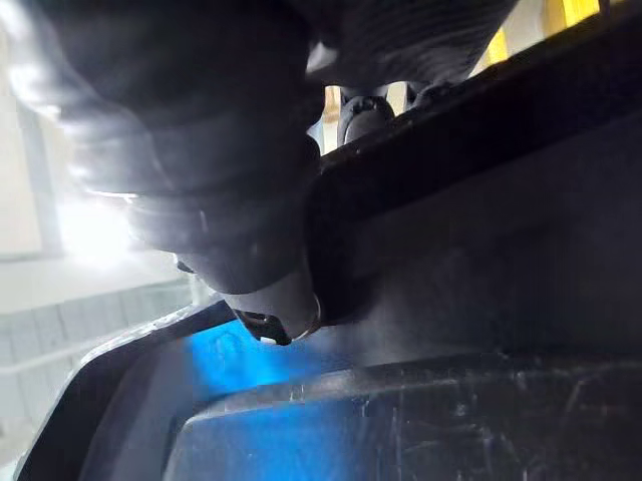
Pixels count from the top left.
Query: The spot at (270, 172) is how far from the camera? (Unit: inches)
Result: 2.4
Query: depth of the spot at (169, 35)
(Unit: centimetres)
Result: 4.2
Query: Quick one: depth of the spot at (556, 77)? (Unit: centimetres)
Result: 8.6
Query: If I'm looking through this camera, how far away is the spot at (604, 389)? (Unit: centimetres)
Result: 7.5
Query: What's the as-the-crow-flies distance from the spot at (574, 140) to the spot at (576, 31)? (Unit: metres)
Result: 0.029
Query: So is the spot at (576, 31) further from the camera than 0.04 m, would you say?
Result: Yep.
